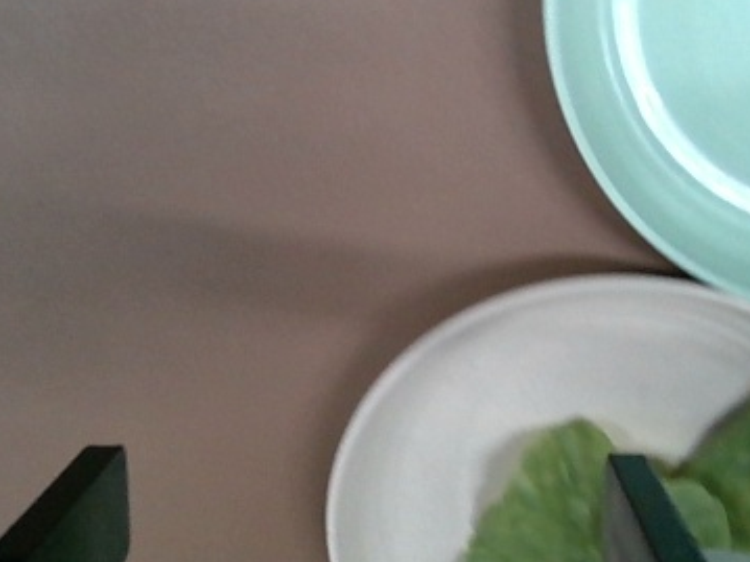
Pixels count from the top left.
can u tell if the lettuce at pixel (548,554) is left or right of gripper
Right, judging by the image.

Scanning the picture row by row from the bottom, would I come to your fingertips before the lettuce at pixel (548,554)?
No.

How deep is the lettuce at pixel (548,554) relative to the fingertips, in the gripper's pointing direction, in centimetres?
About 12.1 centimetres.

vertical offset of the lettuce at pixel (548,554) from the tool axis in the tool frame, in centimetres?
Go 8.2 centimetres down.

